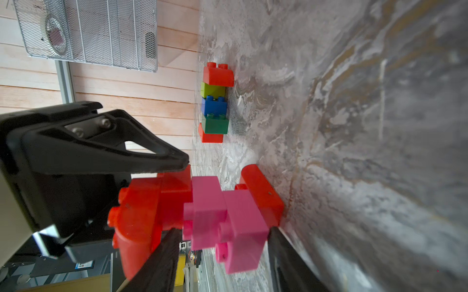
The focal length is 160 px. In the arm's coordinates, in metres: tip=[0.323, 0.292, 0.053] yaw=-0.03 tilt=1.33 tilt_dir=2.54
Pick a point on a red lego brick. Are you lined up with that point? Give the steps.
Red lego brick: at (218, 76)
Where the gripper would land if lowered straight down: (225, 237)
Offset right in the picture ~ -0.093 m
Offset up in the picture ~ 0.137 m
Picture right, in the arm's axes = (cos(yaw), sin(yaw)) = (cos(-0.03), sin(-0.03)) = (1.000, -0.030)
Picture up, in the arm's axes = (-sin(yaw), cos(yaw)) = (0.030, 1.000)
Move = offset right * picture right + offset up * picture up = -0.093 * (1.000, -0.030) + 0.137 * (0.030, 1.000) = (-0.089, 0.140) m
New position = tip + move = (0.323, 0.292) + (-0.089, 0.140) = (0.234, 0.432) m
Distance to move = sqrt((-0.089)**2 + 0.140**2) = 0.166 m
Lined up (within 0.02 m)? 0.166 >= 0.02, so no
